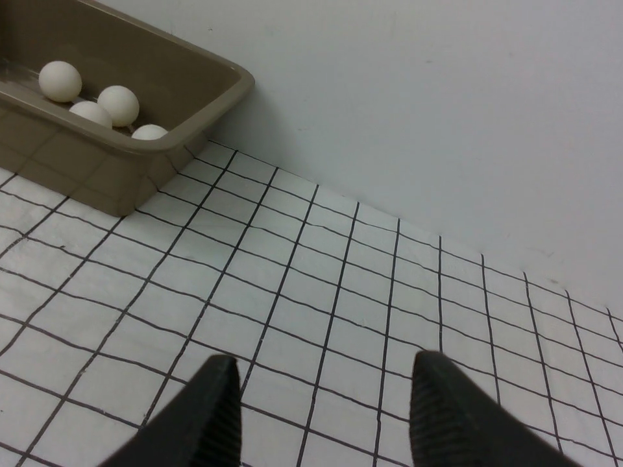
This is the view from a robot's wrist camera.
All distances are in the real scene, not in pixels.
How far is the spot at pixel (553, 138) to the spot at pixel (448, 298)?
around 183 mm
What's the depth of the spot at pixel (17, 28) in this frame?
around 616 mm
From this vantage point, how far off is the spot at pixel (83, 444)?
around 322 mm
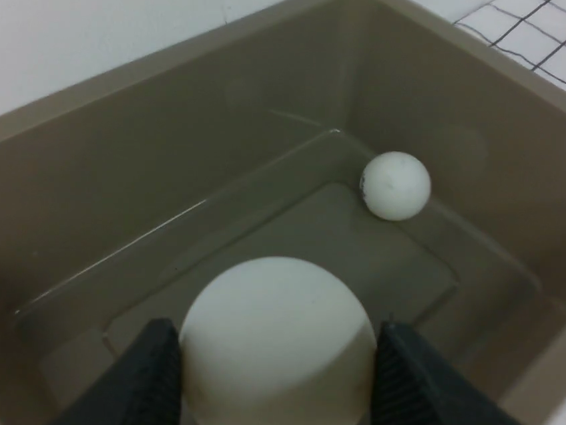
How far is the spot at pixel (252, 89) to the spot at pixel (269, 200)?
around 74 mm
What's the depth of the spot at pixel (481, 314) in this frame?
around 347 mm
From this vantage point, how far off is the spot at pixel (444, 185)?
around 378 mm
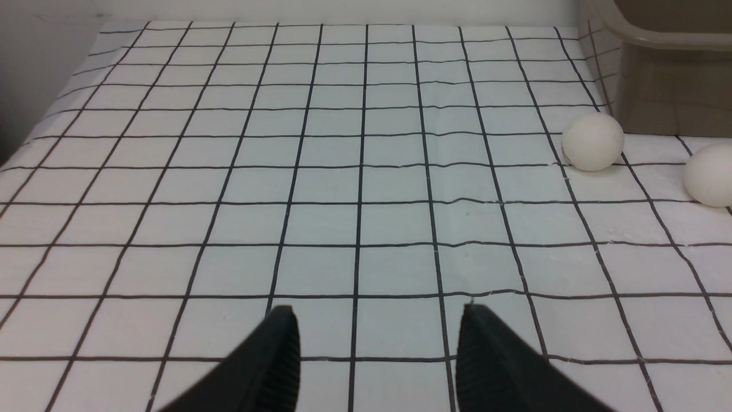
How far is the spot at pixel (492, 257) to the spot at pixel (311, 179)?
around 140 mm
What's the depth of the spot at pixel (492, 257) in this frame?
around 313 mm
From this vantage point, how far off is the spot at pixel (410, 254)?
around 316 mm
